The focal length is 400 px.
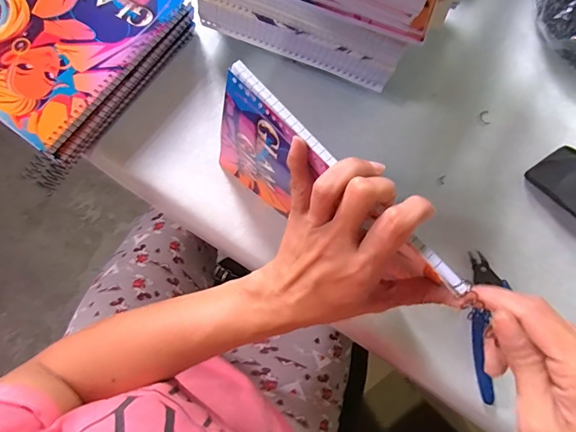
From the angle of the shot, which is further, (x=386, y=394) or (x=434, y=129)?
(x=386, y=394)

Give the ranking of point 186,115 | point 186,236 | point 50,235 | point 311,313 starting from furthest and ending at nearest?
point 50,235 → point 186,236 → point 186,115 → point 311,313

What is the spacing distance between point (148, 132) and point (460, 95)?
0.324 m

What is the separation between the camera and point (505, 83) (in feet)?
1.412

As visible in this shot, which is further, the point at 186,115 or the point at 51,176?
the point at 186,115

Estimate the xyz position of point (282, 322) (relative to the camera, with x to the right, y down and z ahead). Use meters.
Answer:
(-0.005, 0.072, 0.292)

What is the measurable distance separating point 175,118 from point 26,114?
0.433ft

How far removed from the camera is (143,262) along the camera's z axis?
20.86 inches

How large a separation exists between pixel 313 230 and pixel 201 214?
6.04 inches

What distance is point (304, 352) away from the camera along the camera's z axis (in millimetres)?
530

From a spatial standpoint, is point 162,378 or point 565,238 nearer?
point 162,378

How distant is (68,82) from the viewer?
0.342 meters

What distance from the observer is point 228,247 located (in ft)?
1.264

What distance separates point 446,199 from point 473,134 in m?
0.076

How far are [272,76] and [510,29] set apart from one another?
26.7cm

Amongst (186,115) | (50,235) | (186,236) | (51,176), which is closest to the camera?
(51,176)

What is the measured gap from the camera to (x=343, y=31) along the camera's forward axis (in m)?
0.345

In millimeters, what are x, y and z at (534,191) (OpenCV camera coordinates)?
(240, -27, 415)

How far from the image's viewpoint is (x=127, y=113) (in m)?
0.391

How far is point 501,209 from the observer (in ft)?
1.343

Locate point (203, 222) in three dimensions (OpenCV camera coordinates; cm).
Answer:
(-8.1, 0.5, 38.4)

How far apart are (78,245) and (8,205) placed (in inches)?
8.51

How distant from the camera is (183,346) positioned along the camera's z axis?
0.302 meters
